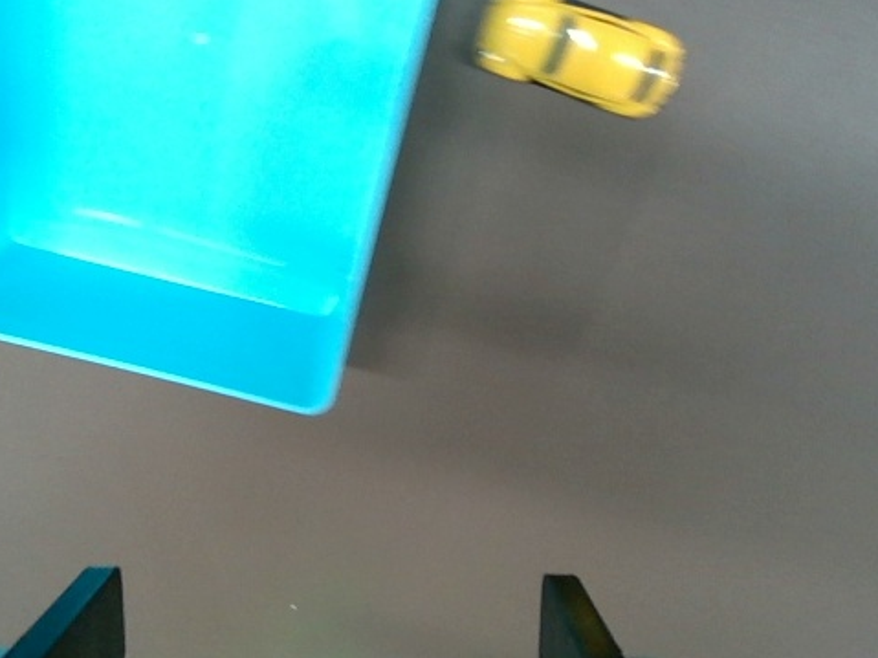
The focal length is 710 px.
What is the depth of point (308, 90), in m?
0.41
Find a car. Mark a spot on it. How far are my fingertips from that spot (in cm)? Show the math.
Where the fingertips would meet: at (333, 613), depth ~ 16.4 cm
Car: at (581, 52), depth ~ 36.2 cm
Forward = object depth - fingertip depth = 36.2 - 16.4 = 19.8 cm
Right of the fingertips ~ 11.5 cm
Down from the fingertips ~ -21.2 cm
Distance = sqrt(forward**2 + right**2 + down**2) = sqrt(19.8**2 + 11.5**2 + (-21.2)**2) = 31.2 cm
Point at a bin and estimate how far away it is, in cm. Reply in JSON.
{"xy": [134, 294], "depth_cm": 44.5}
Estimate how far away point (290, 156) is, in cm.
42.6
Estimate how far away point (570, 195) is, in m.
0.43
